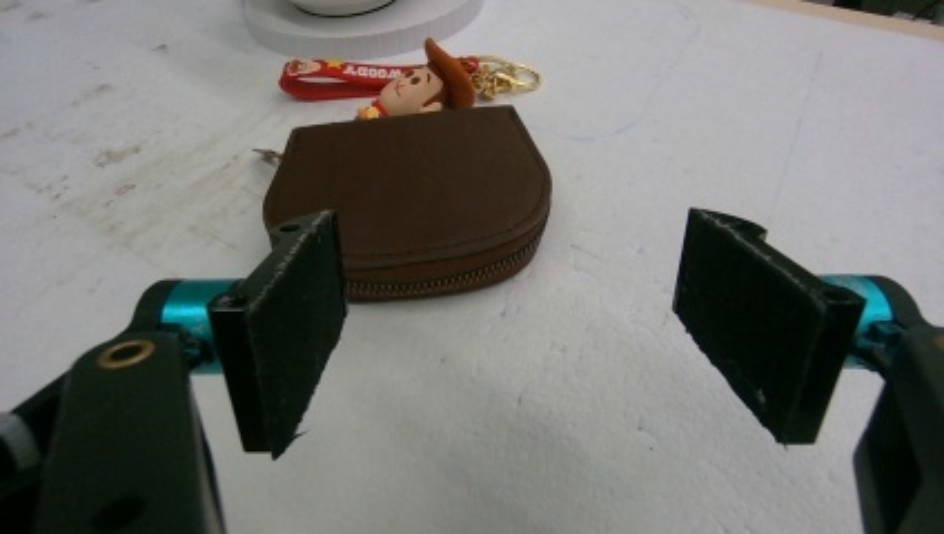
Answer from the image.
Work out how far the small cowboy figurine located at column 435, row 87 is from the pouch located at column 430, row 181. ~80 millimeters
